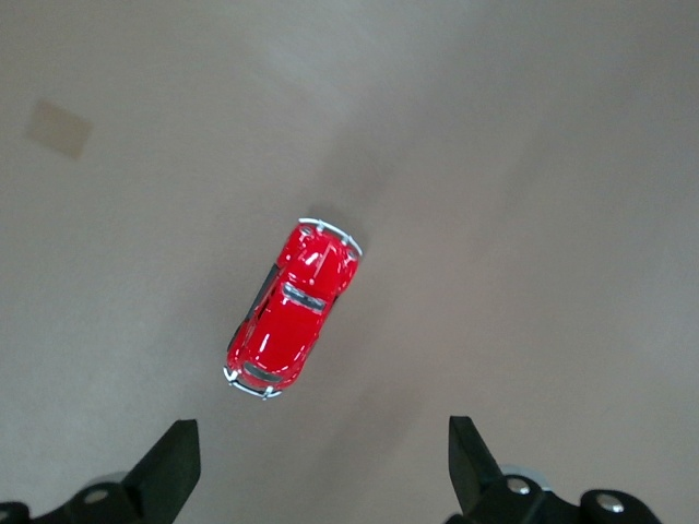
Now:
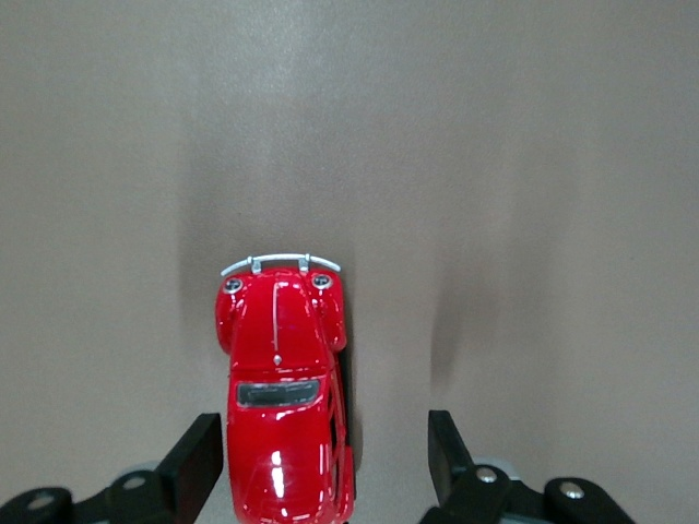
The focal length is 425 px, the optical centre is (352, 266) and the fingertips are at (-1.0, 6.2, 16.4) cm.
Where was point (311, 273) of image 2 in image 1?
[347, 247]
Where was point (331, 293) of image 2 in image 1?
[352, 264]
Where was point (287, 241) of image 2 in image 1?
[343, 219]
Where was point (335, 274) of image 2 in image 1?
[358, 256]
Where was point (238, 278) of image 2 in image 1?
[309, 228]
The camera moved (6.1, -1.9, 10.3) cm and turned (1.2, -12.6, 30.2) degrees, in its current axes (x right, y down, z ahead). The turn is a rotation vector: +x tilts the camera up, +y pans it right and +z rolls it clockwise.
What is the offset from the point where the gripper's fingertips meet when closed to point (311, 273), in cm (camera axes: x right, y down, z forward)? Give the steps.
Same point in image 1: (347, 247)
Lens distortion: small
With the camera's turn undone = (347, 247) rotated by (-1.2, 12.6, -30.2) degrees = (431, 236)
Parallax in x = 431 − 311 = 120 px
Pixels from centre = 431 − 352 = 79 px
Depth = (focal length × move right − pixels from centre × move ahead) / parallax = (425 × 6.1 − 79 × 10.3) / 120 = (2592.5 − 813.7) / 120 = 1778.8 / 120 = 14.8 cm
Right of the camera = (x − centre x) × depth / focal length = (311 − 352) × 14.8 / 425 = -1.4 cm
Down from the camera = (y − centre y) × depth / focal length = (273 − 266) × 14.8 / 425 = 0.2 cm
From the fingertips = (right, down, depth) − fingertips = (-1.4, 0.2, 14.8) − (-1.0, 6.2, 16.4) = (-0.4, -6.0, -1.6) cm
Would closing now pinch that exact spot? no
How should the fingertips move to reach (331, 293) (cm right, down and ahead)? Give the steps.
Same point in image 1: (352, 264)
Lens distortion: small
With the camera's turn undone = (352, 264) rotated by (-1.2, 12.6, -30.2) degrees = (444, 248)
Parallax in x = 444 − 331 = 113 px
Pixels from centre = 444 − 352 = 92 px
Depth = (focal length × move right − pixels from centre × move ahead) / parallax = (425 × 6.1 − 92 × 10.3) / 113 = (2592.5 − 947.6) / 113 = 1644.9 / 113 = 14.6 cm
Right of the camera = (x − centre x) × depth / focal length = (331 − 352) × 14.6 / 425 = -0.7 cm
Down from the camera = (y − centre y) × depth / focal length = (293 − 266) × 14.6 / 425 = 0.9 cm
From the fingertips = (right, down, depth) − fingertips = (-0.7, 0.9, 14.6) − (-1.0, 6.2, 16.4) = (0.3, -5.3, -1.8) cm
Would closing now pinch that exact spot? no
